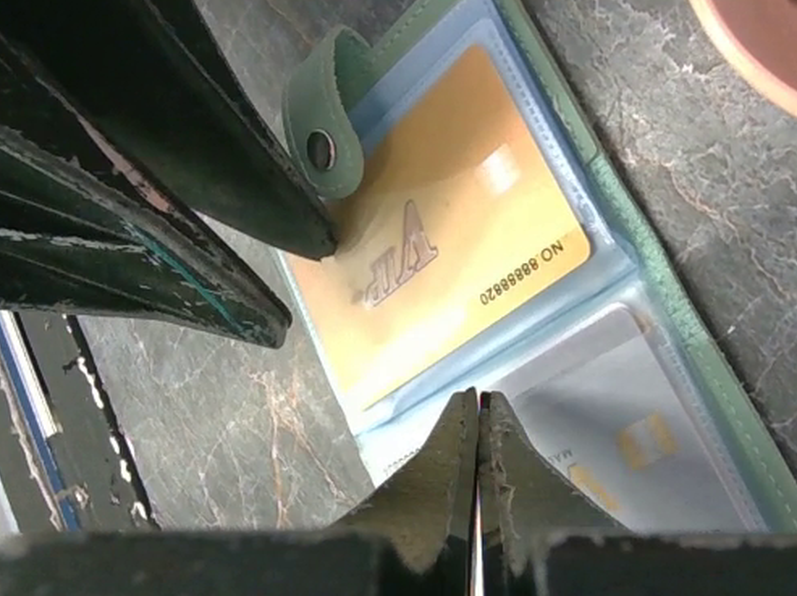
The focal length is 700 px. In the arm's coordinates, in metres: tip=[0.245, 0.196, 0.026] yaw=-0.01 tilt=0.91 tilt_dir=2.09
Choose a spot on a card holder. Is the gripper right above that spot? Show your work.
Card holder: pixel (683, 469)
Where the gripper would land: (526, 387)
Error right in the image ≈ 0.041 m
Error up in the image ≈ -0.010 m
Image right, in the arm's axes = (cos(yaw), sin(yaw)) = (cos(-0.01), sin(-0.01)) = (1.000, -0.010)
Image up, in the arm's axes = (-sin(yaw), cos(yaw)) = (0.010, 1.000)
Move = error right × image right + error up × image up = 0.041 × (1.000, -0.010) + (-0.010) × (0.010, 1.000) = (0.041, -0.010) m
Goal = tip + move = (0.245, 0.196) + (0.041, -0.010) = (0.286, 0.186) m
Length of the move = √(0.041² + (-0.010)²) = 0.042 m
Lined up (within 0.02 m)? 0.042 ≥ 0.02, so no
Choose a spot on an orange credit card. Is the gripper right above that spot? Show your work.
Orange credit card: pixel (463, 236)
Where the gripper would land: (526, 387)
Error right in the image ≈ -0.010 m
Error up in the image ≈ 0.036 m
Image right, in the arm's axes = (cos(yaw), sin(yaw)) = (cos(-0.01), sin(-0.01)) = (1.000, -0.010)
Image up, in the arm's axes = (-sin(yaw), cos(yaw)) = (0.010, 1.000)
Move = error right × image right + error up × image up = -0.010 × (1.000, -0.010) + 0.036 × (0.010, 1.000) = (-0.010, 0.036) m
Goal = tip + move = (0.245, 0.196) + (-0.010, 0.036) = (0.235, 0.232) m
Length of the move = √((-0.010)² + 0.036²) = 0.037 m
Lined up (within 0.02 m)? 0.037 ≥ 0.02, so no
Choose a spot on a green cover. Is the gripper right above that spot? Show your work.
Green cover: pixel (345, 65)
Where the gripper would land: (526, 387)
Error right in the image ≈ -0.049 m
Error up in the image ≈ 0.080 m
Image right, in the arm's axes = (cos(yaw), sin(yaw)) = (cos(-0.01), sin(-0.01)) = (1.000, -0.010)
Image up, in the arm's axes = (-sin(yaw), cos(yaw)) = (0.010, 1.000)
Move = error right × image right + error up × image up = -0.049 × (1.000, -0.010) + 0.080 × (0.010, 1.000) = (-0.048, 0.080) m
Goal = tip + move = (0.245, 0.196) + (-0.048, 0.080) = (0.197, 0.276) m
Length of the move = √((-0.048)² + 0.080²) = 0.093 m
Lined up (within 0.02 m)? 0.093 ≥ 0.02, so no
